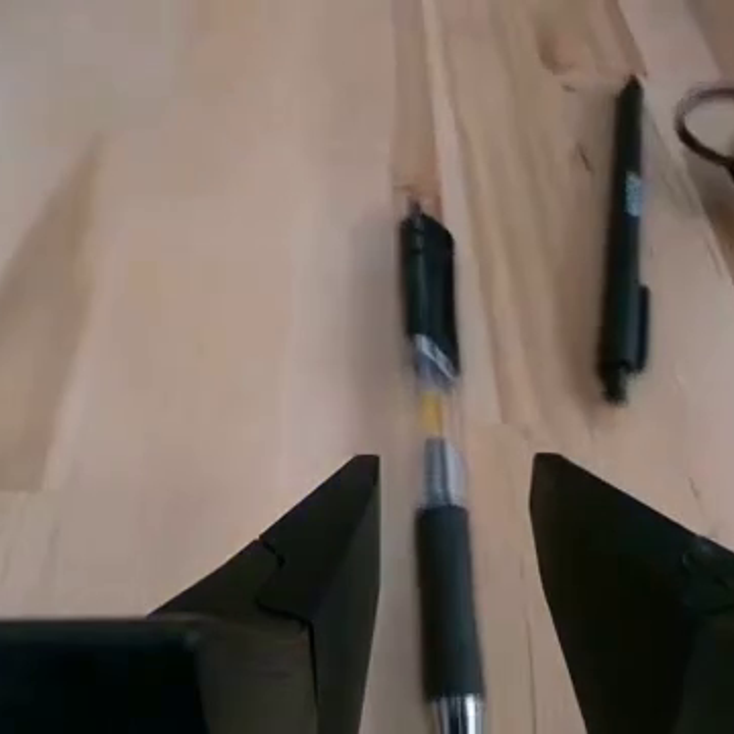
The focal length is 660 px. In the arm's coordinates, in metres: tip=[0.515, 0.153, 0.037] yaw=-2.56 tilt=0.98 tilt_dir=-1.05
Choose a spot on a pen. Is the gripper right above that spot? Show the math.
Pen: pixel (451, 635)
Where the gripper would land: (438, 551)
Gap right in the picture ≈ 0.003 m
Gap up in the picture ≈ -0.016 m
Picture right, in the arm's axes = (cos(yaw), sin(yaw)) = (cos(-2.56), sin(-2.56)) = (-0.836, -0.549)
Picture up, in the arm's axes = (-sin(yaw), cos(yaw)) = (0.549, -0.836)
Move = gap right × picture right + gap up × picture up = 0.003 × (-0.836, -0.549) + (-0.016) × (0.549, -0.836) = (-0.011, 0.012) m
Target = tip + move = (0.515, 0.153) + (-0.011, 0.012) = (0.504, 0.165) m
Distance to move = √((-0.011)² + 0.012²) = 0.016 m
Lined up (within 0.02 m)? 0.016 < 0.02, so yes
